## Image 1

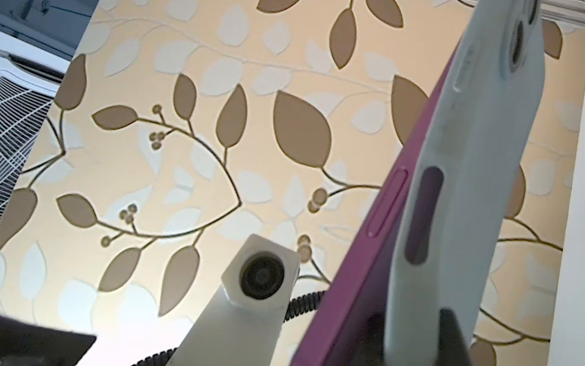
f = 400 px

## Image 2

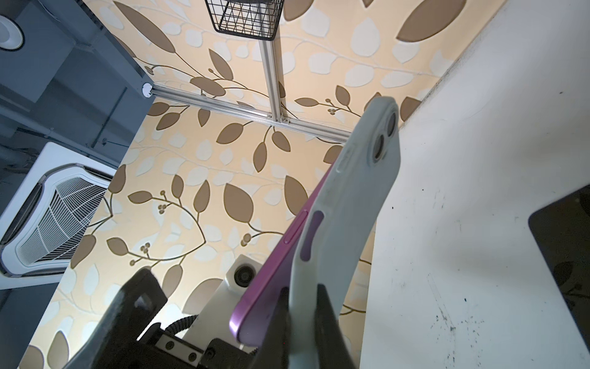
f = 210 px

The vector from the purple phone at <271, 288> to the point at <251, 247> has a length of 0.656 metres.
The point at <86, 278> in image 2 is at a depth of 0.660 metres.
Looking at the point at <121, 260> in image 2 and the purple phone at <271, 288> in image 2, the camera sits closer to the purple phone at <271, 288> in image 2.
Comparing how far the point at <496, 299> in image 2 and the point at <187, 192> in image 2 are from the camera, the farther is the point at <187, 192> in image 2.
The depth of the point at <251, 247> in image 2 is 0.699 metres.
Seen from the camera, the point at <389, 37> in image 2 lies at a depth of 0.438 metres.
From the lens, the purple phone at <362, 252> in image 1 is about 0.095 metres away.
